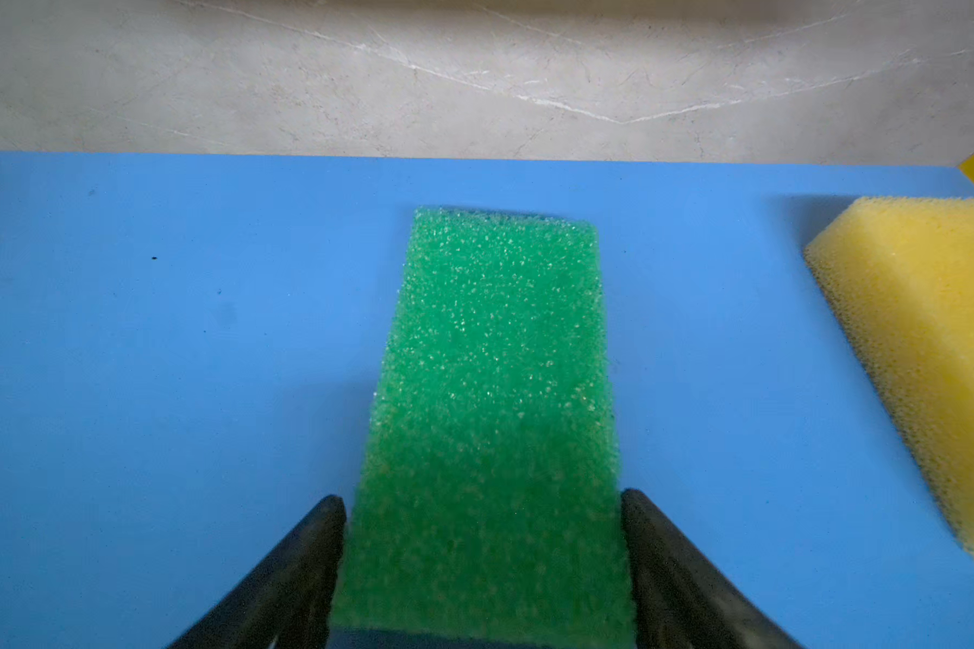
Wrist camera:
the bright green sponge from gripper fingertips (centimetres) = 2.7
